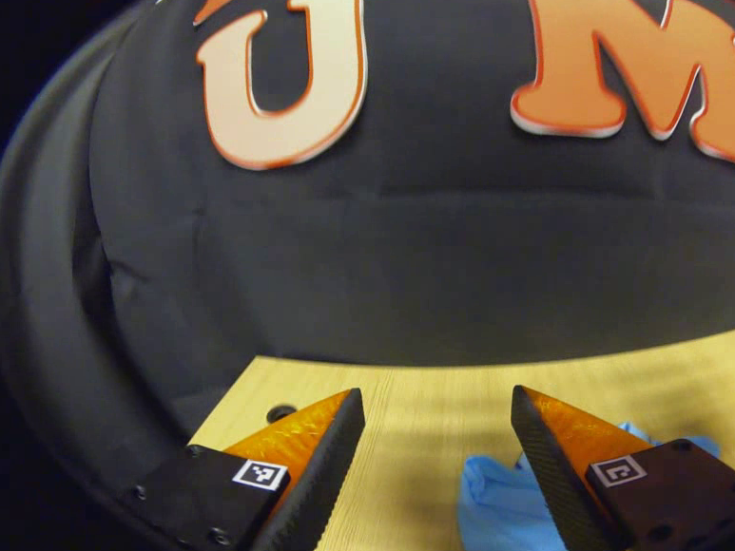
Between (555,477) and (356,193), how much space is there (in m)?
0.361

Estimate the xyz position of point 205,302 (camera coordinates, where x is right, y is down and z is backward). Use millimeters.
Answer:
(-314, 57, -524)

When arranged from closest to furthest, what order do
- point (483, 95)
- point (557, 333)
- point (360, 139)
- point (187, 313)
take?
point (483, 95), point (360, 139), point (557, 333), point (187, 313)

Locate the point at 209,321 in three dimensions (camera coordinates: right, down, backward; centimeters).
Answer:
(-32.0, 10.0, -54.5)

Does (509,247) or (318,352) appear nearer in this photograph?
(509,247)

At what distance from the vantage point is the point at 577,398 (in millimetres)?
333

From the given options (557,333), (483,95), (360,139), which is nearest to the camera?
(483,95)

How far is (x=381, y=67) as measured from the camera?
0.879 feet

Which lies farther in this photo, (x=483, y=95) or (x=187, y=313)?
(x=187, y=313)

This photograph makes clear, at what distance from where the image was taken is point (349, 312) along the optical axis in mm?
466

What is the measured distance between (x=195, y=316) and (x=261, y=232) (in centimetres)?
26.1

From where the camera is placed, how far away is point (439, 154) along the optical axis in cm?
30.9

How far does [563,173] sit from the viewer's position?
0.277m

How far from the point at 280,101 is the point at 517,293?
0.431 metres

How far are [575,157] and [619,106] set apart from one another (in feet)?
0.329

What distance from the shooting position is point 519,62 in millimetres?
220

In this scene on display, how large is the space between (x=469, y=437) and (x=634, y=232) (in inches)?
15.26

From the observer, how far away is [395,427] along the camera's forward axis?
0.381 m

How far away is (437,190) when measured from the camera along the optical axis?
0.333 metres

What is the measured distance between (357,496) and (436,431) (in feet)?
0.501

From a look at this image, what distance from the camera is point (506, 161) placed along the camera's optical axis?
0.292m

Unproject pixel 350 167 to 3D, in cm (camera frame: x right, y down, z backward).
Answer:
(-2.5, -14.6, -34.6)

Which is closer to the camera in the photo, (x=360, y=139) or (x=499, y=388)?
(x=360, y=139)
